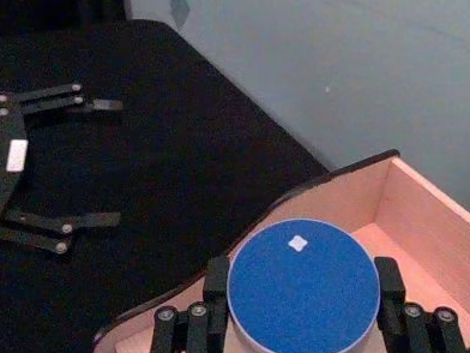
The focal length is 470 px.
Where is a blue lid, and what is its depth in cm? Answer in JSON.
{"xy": [302, 282], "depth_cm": 14.6}
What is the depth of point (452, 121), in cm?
35.3
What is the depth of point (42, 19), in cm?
80.4
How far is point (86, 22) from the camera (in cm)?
84.6
